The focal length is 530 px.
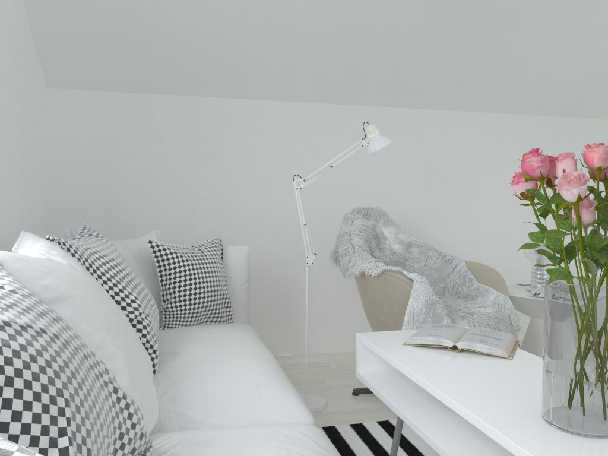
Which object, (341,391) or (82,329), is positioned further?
(341,391)

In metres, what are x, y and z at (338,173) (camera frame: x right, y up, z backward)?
(0.23, 0.35, -3.42)

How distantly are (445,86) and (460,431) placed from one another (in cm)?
250

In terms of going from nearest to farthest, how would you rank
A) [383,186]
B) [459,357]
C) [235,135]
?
[459,357] < [235,135] < [383,186]

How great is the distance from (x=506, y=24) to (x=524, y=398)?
2398mm

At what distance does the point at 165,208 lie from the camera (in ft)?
10.4

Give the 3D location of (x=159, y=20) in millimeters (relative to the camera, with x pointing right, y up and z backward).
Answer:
(-734, 1053, -2673)

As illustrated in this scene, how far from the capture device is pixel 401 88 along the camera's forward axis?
11.0 ft

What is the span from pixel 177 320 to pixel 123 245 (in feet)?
1.29

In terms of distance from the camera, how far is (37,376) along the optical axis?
0.74 meters

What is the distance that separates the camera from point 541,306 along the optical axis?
2.64m

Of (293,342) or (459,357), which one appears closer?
(459,357)

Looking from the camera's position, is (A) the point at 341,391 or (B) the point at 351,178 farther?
(B) the point at 351,178

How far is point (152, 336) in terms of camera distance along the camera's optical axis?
165 cm

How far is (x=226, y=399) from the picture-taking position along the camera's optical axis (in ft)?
4.86

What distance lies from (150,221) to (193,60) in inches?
37.9

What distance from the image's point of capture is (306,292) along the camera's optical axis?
100 inches

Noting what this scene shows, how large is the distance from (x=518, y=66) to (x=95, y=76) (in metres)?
2.54

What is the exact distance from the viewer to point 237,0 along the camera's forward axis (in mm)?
2625

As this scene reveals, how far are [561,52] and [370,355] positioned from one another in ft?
8.00

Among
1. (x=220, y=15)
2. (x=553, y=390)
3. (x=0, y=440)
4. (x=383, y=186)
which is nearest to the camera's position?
(x=0, y=440)

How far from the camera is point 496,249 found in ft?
12.3

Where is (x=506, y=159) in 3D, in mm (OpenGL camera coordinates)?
(1430, 485, -3725)
